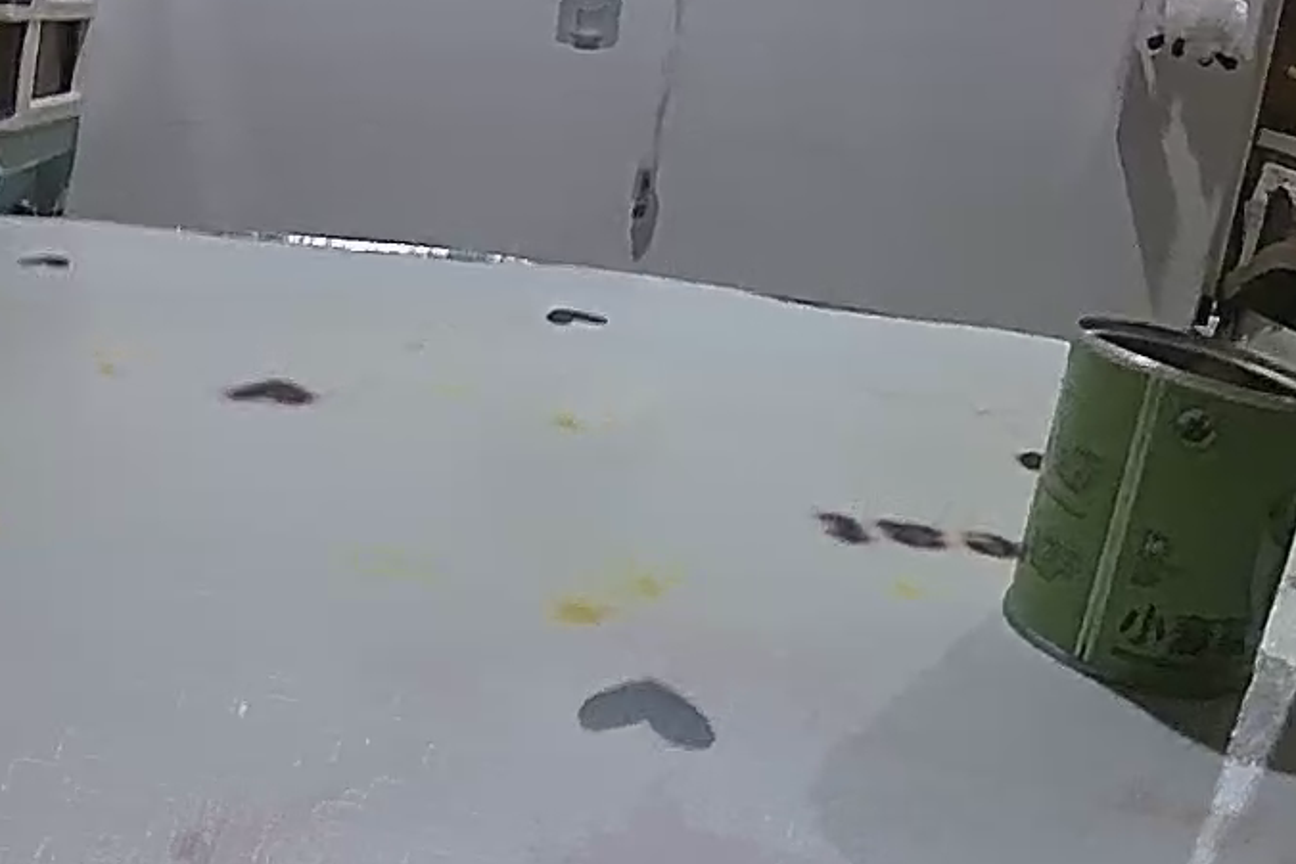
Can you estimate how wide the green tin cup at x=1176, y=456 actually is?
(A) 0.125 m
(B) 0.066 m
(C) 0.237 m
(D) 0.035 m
B

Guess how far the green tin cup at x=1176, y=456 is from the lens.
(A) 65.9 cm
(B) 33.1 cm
B

